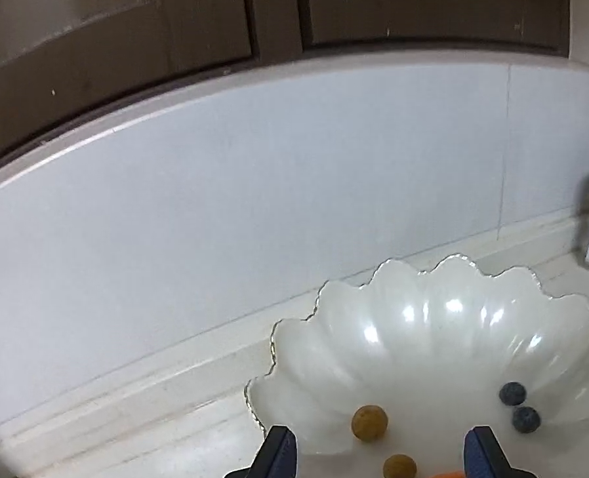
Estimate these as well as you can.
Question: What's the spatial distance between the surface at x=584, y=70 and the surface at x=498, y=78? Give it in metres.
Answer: about 0.159 m

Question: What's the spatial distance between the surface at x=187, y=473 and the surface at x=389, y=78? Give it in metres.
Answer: about 0.355 m

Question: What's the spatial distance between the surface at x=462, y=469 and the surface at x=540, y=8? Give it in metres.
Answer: about 0.515 m

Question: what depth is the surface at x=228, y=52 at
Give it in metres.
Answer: about 0.319 m

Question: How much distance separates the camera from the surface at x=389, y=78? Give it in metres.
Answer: about 0.301 m

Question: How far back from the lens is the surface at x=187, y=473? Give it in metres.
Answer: about 0.283 m

